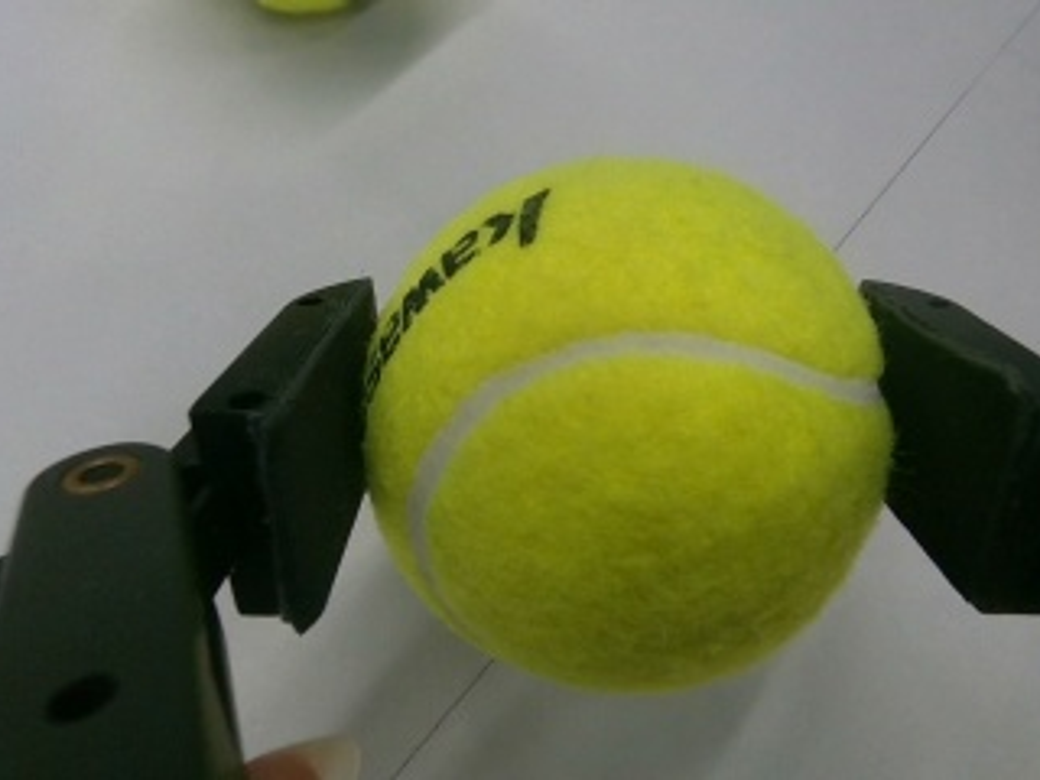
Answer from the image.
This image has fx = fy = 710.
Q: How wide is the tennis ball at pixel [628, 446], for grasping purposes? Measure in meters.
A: 0.065 m
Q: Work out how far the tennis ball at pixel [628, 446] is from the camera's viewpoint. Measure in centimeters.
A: 7.3 cm
